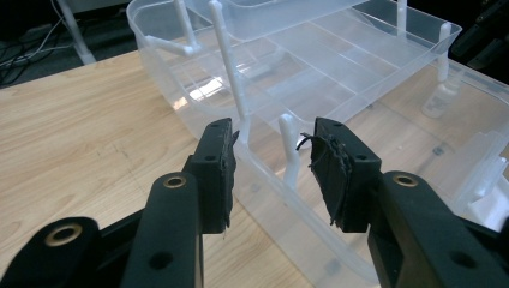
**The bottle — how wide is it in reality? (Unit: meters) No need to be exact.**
0.03 m

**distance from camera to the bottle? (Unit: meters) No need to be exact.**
0.37 m

